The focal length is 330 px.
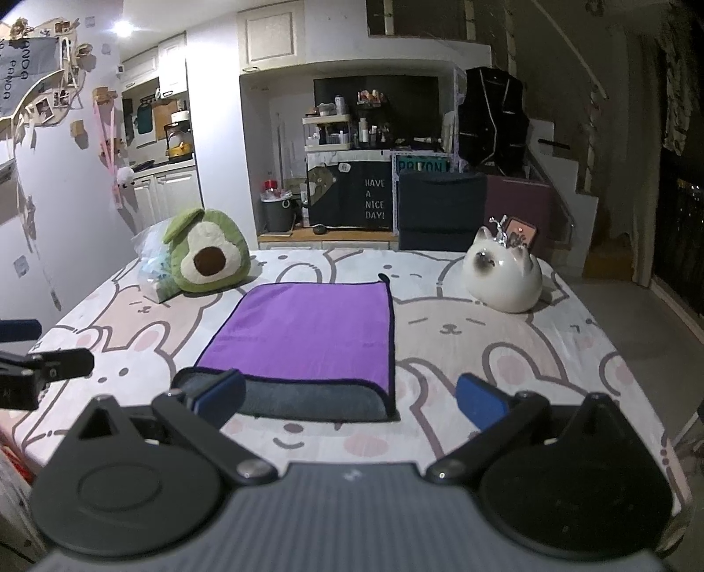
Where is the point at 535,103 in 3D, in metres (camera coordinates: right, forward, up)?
(1.212, 1.618, 1.288)

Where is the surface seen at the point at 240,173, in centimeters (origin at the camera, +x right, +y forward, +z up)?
(-79.2, 213.0, 89.6)

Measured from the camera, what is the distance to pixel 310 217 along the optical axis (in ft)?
7.77

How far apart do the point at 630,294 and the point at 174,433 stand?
114.87 inches

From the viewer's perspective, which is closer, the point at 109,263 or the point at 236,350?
the point at 236,350

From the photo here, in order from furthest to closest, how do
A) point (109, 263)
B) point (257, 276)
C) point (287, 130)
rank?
1. point (287, 130)
2. point (109, 263)
3. point (257, 276)

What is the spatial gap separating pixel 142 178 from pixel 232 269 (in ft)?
7.80

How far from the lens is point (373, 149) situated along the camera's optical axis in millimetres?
2052

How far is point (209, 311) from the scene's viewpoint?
1.935 ft

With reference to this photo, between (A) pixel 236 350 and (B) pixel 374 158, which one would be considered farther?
(B) pixel 374 158

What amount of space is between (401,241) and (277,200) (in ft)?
4.21

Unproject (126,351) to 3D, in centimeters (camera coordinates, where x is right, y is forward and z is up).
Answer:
(-40.5, 48.4, -9.5)

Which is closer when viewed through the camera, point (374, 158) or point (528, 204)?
point (528, 204)

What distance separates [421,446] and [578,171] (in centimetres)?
235.5

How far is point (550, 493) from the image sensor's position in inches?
1.69

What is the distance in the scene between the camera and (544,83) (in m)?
1.53

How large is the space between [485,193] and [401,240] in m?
0.42

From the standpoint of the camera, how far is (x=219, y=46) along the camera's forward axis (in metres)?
1.62

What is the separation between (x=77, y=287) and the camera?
2.869 ft

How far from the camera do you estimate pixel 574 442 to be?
56mm

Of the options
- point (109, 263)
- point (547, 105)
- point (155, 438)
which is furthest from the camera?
point (547, 105)

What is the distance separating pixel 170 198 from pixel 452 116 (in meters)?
2.22

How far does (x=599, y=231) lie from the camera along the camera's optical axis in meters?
2.24
